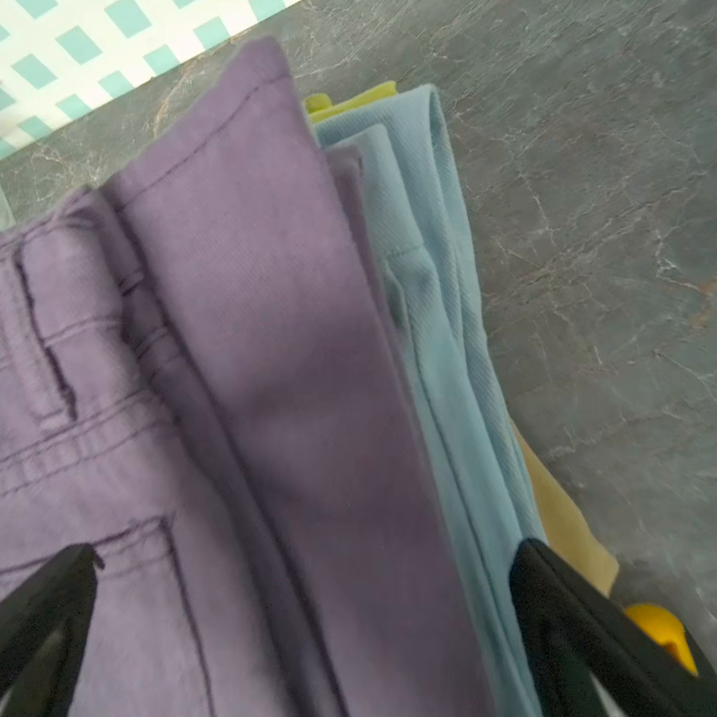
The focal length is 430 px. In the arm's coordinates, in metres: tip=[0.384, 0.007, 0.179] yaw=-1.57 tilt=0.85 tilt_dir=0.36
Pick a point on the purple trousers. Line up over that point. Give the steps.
Purple trousers: at (126, 381)
Spot straight below the gripper: (320, 572)
Offset right in the picture ≈ -0.054 m
Offset up in the picture ≈ 0.045 m
Picture right, in the arm's axes = (cos(yaw), sin(yaw)) = (cos(-1.57), sin(-1.57)) = (0.001, -1.000)
Picture up, in the arm's axes = (-sin(yaw), cos(yaw)) = (1.000, 0.001)
Move = offset right × picture right + offset up × picture up = -0.054 × (0.001, -1.000) + 0.045 × (1.000, 0.001) = (0.045, 0.054) m
Goal = tip + move = (0.384, 0.007) + (0.045, 0.054) = (0.429, 0.061) m
Length of the move = √(0.045² + 0.054²) = 0.070 m
Lined up before moving (within 0.02 m)? 0.070 ≥ 0.02, so no
